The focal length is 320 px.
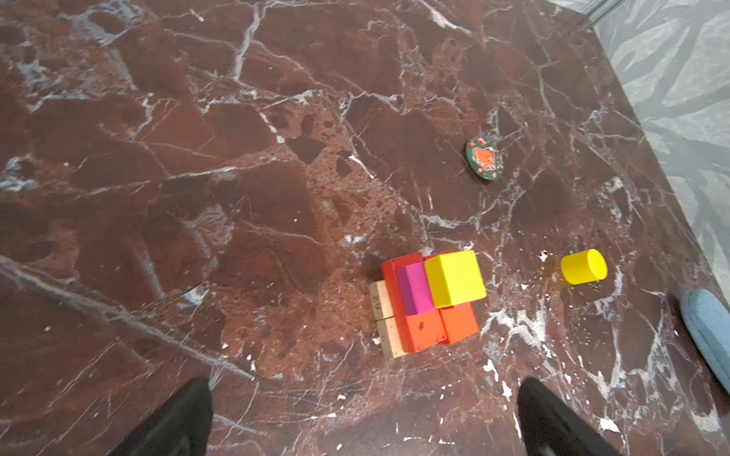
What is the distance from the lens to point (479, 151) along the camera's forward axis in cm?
34.3

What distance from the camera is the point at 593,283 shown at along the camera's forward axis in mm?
375

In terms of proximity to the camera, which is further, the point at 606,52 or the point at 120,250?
the point at 606,52

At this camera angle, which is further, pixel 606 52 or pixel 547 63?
pixel 606 52

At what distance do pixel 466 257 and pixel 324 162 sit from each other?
13.0 cm

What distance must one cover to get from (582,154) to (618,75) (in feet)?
1.130

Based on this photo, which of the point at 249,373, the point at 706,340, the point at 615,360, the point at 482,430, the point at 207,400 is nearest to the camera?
the point at 207,400

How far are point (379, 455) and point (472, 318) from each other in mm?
107

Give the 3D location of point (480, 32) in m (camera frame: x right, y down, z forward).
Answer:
(0.156, -0.248, 0.428)

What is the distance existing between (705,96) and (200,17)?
0.776 meters

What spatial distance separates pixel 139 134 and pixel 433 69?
11.48 inches

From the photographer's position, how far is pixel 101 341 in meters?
0.174

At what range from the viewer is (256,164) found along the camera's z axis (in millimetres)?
238

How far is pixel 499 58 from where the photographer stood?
0.430m

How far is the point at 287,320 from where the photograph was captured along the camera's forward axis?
0.217 metres

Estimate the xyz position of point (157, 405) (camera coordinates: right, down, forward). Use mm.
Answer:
(-109, 87, 177)

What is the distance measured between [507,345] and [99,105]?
13.82 inches

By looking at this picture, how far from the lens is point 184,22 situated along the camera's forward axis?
0.802 ft

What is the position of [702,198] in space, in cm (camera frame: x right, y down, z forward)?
(59.9, -5.0, 56.6)

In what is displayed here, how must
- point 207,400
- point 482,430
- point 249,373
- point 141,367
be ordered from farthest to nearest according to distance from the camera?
point 482,430
point 249,373
point 141,367
point 207,400

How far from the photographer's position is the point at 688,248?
0.514 metres

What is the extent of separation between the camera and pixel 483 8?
449 mm
